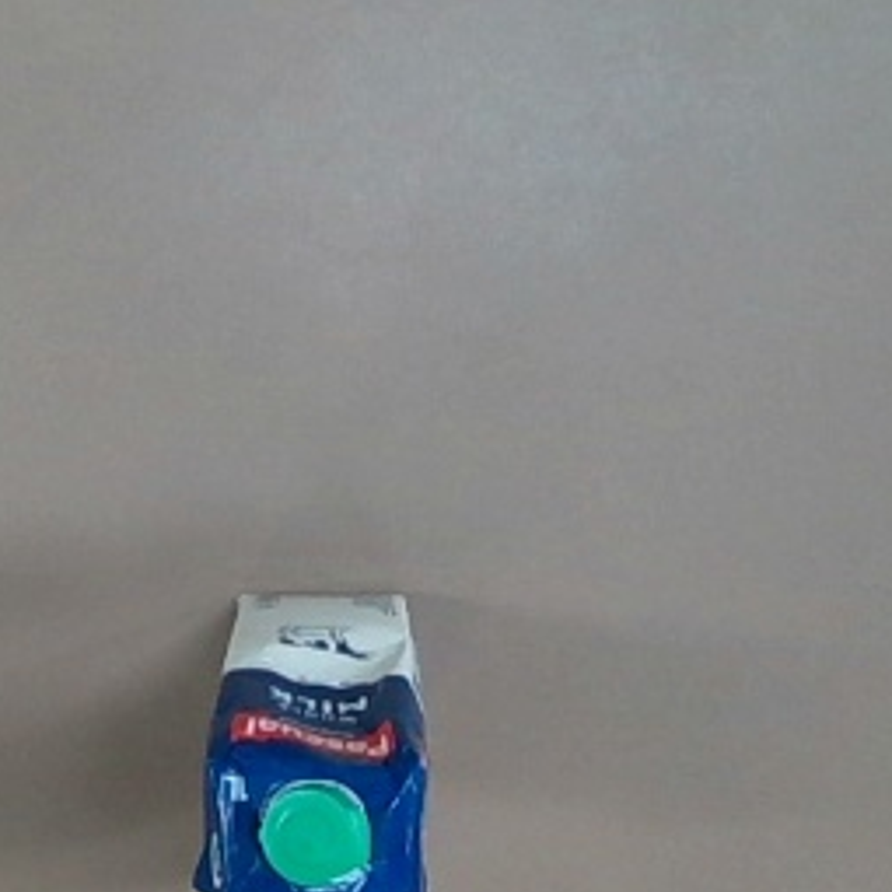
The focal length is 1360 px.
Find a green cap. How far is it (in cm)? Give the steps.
Location: (313, 827)
Endpoints: (260, 834), (369, 834)
Apparent span = 369 - 260 = 109 px
True span ≈ 3.4 cm
Distance from the camera = focal length · true span / apparent span = 1360 · 3.4 / 109 = 42.4 cm
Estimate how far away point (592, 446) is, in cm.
59.8
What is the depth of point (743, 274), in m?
0.581
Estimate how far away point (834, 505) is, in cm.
59.8
